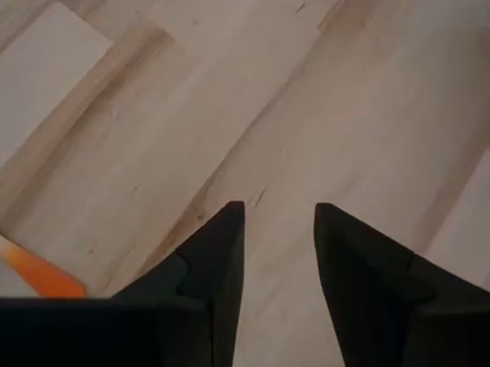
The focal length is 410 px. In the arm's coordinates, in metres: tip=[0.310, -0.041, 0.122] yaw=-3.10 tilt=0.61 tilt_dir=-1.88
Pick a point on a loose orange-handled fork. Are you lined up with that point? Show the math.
Loose orange-handled fork: at (36, 272)
Where the gripper would land if lowered vertically: (213, 235)
Error right in the image ≈ -0.094 m
Error up in the image ≈ -0.021 m
Image right, in the arm's axes = (cos(yaw), sin(yaw)) = (cos(-3.10), sin(-3.10)) = (-0.999, -0.042)
Image up, in the arm's axes = (-sin(yaw), cos(yaw)) = (0.042, -0.999)
Move = error right × image right + error up × image up = -0.094 × (-0.999, -0.042) + (-0.021) × (0.042, -0.999) = (0.093, 0.025) m
Goal = tip + move = (0.310, -0.041) + (0.093, 0.025) = (0.403, -0.016) m
Length of the move = √(0.093² + 0.025²) = 0.096 m
Lined up (within 0.02 m)? 0.096 ≥ 0.02, so no
